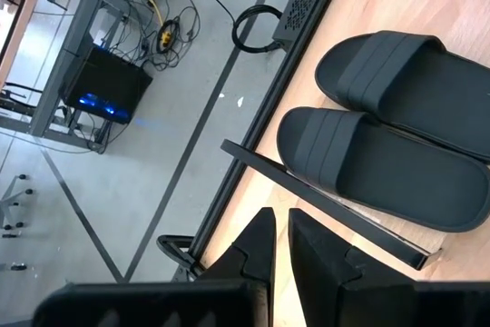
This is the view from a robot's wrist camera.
how far sideways is the textured strap @ (384, 54) from the tool tip
(Unit: centimeters)
Right 12.4 cm.
distance camera the textured strap @ (384, 54)
(Unit: centimeters)
30.0 cm.
The black slide @ (390, 74) — how far ahead of the fingertips along the approach axis? (Unit: centimeters)
20.4 cm.
The black slide @ (390, 74) is the target. How far do I shift sideways and vertically to align? (Unit: centimeters)
Right 12.4 cm, then up 4.3 cm.
Wrist camera view: which way, up or down, to aim the gripper at the textured strap @ (384, 54)?
Up.
